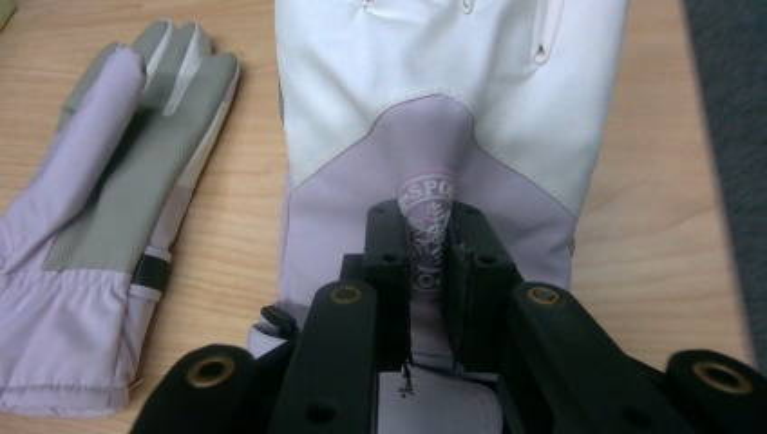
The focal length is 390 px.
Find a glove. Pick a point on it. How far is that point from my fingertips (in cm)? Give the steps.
Where the fingertips would meet: at (414, 239), depth ≈ 11.2 cm
Glove: at (91, 221), depth ≈ 20.7 cm
Ahead = object depth − fingertip depth = 20.7 − 11.2 = 9.5 cm
Right of the fingertips ≈ -16.3 cm
Down from the fingertips ≈ -0.4 cm
Distance = √(ahead² + right² + down²) = √(9.5² + (-16.3)² + (-0.4)²) = 18.9 cm
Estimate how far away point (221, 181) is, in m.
0.236
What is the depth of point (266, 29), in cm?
28.5
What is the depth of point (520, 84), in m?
0.112
